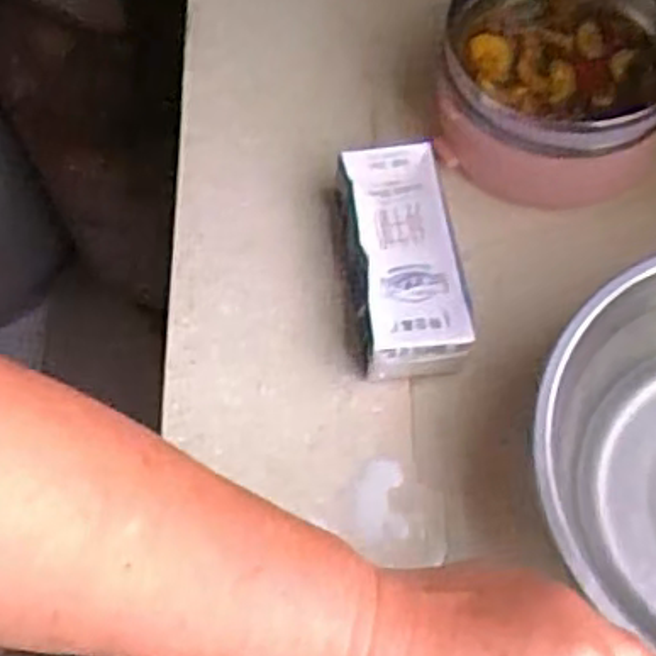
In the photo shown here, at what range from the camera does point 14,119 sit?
1139 mm

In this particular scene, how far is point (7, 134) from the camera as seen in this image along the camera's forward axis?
45.43 inches

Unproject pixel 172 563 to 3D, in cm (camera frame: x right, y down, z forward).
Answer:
(-4.8, 7.3, 30.1)

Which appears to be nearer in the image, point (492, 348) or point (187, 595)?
point (187, 595)

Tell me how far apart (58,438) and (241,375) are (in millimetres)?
233

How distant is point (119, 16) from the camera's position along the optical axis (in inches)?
39.42

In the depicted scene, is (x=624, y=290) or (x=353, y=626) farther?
(x=624, y=290)

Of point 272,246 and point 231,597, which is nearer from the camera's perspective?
point 231,597

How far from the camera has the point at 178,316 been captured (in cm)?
54.1

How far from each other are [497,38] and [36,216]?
81.7cm

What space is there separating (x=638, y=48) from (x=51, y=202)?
85.7 centimetres

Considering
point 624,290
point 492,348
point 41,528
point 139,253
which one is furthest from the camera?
point 139,253

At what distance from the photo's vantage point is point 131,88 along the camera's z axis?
43.01 inches

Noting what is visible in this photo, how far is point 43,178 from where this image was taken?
3.938ft

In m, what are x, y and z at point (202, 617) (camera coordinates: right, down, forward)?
(-0.039, 0.090, 0.303)

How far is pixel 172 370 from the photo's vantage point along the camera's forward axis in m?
0.529

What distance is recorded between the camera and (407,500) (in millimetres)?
483

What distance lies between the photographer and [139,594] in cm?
29.6

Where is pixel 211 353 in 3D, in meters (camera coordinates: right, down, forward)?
(-0.064, 0.014, 0.532)

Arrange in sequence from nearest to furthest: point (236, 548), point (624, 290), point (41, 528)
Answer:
point (41, 528) < point (236, 548) < point (624, 290)

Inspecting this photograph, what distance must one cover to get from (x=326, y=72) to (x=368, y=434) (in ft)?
0.881

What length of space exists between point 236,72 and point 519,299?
0.259 metres

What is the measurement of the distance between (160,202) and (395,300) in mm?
774
